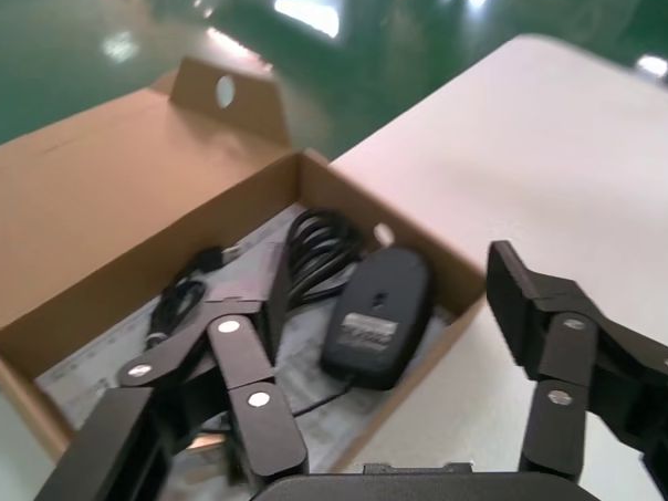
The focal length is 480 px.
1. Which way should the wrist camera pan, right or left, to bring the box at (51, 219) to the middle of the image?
left
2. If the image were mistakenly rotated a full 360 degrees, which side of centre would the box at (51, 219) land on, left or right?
left
